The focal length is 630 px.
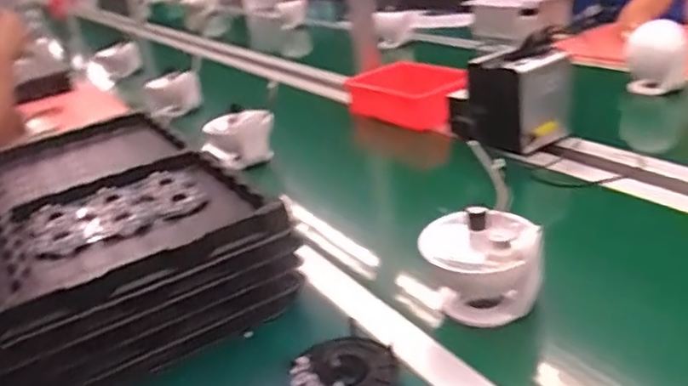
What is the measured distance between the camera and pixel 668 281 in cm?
106.0

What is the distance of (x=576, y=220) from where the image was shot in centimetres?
110.6

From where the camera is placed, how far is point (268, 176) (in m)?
1.206

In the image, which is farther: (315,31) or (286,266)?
(315,31)

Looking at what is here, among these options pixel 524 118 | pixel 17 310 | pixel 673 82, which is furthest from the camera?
pixel 673 82

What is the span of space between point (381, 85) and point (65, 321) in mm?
963

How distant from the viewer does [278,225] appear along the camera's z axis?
685mm

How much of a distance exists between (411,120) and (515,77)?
0.424 metres

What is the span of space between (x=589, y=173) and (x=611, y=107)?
18.88 inches

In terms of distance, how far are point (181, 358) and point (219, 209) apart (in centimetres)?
18.8

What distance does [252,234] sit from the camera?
671 millimetres

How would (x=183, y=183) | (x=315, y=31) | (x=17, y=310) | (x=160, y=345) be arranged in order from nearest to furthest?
(x=17, y=310)
(x=160, y=345)
(x=183, y=183)
(x=315, y=31)

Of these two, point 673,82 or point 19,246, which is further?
point 673,82

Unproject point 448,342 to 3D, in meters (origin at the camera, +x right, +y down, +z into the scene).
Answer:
(0.113, 0.162, 0.683)

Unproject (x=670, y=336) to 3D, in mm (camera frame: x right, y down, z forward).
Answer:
(554, 244, 1066)

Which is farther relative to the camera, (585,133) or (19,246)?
(585,133)

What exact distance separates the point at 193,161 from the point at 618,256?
2.423 feet

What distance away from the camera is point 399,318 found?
2.176ft

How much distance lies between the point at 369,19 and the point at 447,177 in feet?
1.439

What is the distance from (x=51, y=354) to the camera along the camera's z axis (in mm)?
585

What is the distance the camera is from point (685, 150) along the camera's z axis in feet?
5.665

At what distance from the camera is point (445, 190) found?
1.351 meters

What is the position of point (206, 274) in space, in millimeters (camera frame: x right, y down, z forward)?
(-143, 85, 653)
